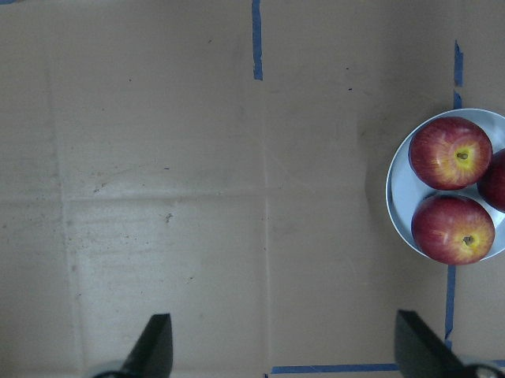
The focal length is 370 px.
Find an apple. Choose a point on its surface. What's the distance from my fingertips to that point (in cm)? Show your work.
Where the fingertips would meet: pixel (281, 321), depth ≈ 16.0 cm
Apple: pixel (451, 150), depth ≈ 37.1 cm
Forward = object depth - fingertip depth = 37.1 - 16.0 = 21.1 cm
Right of the fingertips ≈ 18.9 cm
Down from the fingertips ≈ -9.9 cm
Straight-line distance = √(forward² + right² + down²) = √(21.1² + 18.9² + (-9.9)²) = 30.0 cm
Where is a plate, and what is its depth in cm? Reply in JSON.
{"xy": [405, 190], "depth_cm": 43.8}
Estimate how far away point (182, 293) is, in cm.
46.5
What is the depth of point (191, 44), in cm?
42.6
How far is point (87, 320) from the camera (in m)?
0.470
